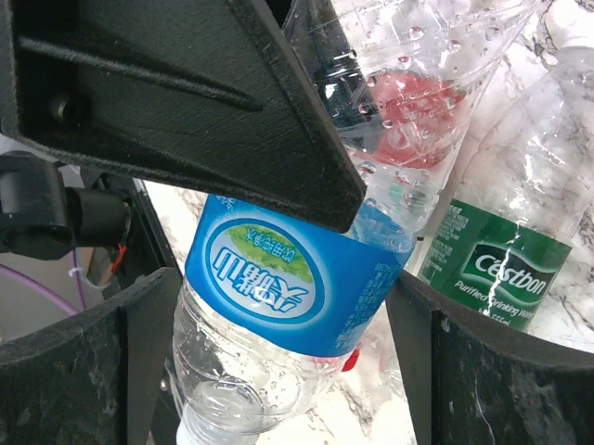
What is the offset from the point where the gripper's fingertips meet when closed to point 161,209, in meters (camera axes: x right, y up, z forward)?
(-0.137, 0.034, 0.277)

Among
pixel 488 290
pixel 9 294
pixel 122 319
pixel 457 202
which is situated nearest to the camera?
pixel 122 319

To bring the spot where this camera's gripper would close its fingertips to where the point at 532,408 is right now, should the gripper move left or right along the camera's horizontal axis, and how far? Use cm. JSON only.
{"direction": "right", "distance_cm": 4.0}

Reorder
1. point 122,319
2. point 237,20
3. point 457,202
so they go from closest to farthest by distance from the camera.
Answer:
1. point 237,20
2. point 122,319
3. point 457,202

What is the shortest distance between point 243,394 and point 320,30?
117 mm

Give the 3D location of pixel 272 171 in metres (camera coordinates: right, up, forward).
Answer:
(-0.006, 0.012, 0.095)

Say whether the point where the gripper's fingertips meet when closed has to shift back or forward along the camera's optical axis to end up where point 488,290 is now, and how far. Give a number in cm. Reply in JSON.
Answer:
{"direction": "forward", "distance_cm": 5.2}

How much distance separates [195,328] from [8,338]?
0.64m

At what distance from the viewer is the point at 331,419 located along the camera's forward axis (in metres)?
0.31

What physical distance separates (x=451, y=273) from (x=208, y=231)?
0.15 m

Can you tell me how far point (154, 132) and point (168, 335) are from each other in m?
0.07

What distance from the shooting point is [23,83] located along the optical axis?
0.267 ft

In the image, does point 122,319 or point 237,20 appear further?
point 122,319

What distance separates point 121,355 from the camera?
0.10 meters

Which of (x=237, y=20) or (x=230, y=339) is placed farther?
(x=230, y=339)

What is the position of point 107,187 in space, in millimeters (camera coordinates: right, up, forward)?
(-219, 40, 463)

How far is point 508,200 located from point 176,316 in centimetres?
21.3

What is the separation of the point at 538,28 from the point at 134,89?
260mm

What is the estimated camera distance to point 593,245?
0.749 ft

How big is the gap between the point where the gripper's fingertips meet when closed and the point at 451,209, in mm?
124

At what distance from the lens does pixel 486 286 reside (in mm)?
201

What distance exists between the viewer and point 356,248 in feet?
0.35

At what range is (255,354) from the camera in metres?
0.12

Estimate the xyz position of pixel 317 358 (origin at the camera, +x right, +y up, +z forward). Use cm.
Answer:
(0.6, -4.0, 11.7)

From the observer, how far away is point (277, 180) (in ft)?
0.31

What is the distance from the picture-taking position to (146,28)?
8.3 centimetres

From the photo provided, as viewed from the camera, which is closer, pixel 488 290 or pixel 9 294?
pixel 488 290
